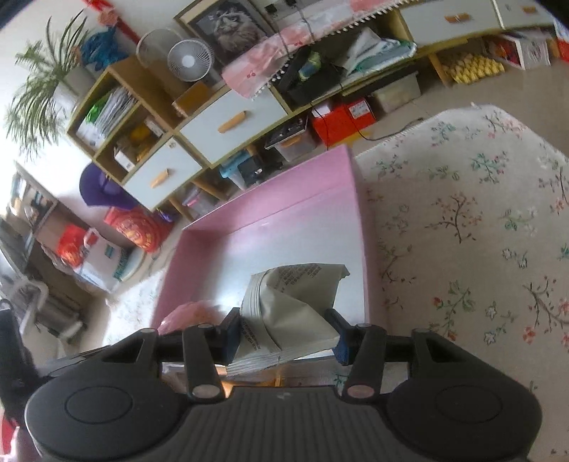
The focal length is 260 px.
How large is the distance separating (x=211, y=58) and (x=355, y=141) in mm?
624

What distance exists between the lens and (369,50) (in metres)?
0.684

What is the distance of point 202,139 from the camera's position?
0.896 m

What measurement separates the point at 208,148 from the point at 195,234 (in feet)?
2.300

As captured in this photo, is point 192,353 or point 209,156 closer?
point 192,353

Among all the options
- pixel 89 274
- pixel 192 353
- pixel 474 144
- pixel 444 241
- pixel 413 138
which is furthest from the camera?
pixel 89 274

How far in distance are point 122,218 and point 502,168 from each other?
1460mm

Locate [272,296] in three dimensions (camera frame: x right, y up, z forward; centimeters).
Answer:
(-0.6, -2.1, 12.1)

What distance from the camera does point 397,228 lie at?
0.707ft

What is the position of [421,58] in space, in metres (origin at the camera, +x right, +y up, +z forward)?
(0.517, 0.736, 0.706)

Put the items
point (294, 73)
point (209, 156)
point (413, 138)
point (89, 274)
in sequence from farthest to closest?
point (89, 274) → point (209, 156) → point (294, 73) → point (413, 138)

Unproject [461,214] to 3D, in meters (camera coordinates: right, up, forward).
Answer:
(0.147, 0.031, 0.184)

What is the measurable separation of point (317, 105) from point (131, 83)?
2.312 ft

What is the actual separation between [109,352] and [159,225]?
139.9cm

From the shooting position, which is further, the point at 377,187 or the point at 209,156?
the point at 209,156

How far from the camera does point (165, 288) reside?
0.302 m

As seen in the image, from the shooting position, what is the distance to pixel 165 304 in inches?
11.48

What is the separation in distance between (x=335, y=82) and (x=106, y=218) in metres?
1.292

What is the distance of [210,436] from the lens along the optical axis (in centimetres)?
4.0

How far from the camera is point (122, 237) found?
1505 mm

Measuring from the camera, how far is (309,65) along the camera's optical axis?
697 mm

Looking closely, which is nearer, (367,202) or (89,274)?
(367,202)

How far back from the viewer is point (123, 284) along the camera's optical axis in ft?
4.687
